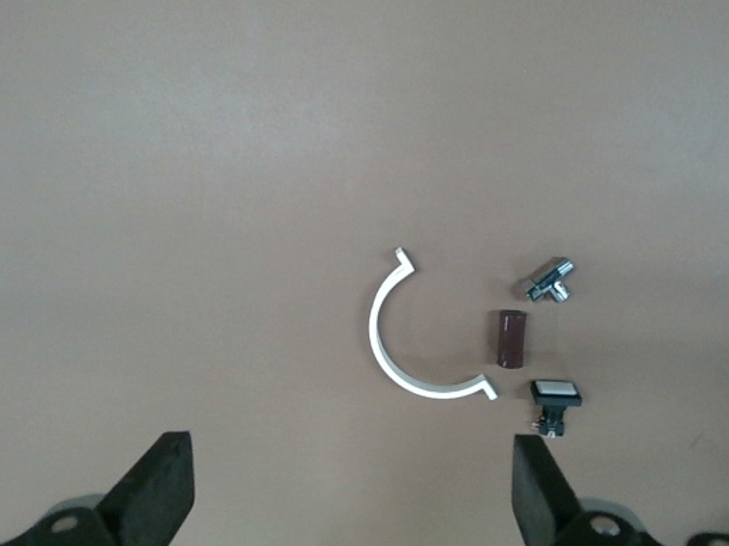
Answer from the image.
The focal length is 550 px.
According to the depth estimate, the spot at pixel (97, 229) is 64.6 centimeters from the camera.
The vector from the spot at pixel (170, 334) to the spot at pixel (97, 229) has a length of 14.9 centimeters.
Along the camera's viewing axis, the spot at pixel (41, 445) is 70.1 centimeters out.
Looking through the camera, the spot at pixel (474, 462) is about 64.9 centimeters away.
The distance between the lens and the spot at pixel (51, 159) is 63.7 centimeters.
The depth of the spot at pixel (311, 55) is 58.9 centimeters.
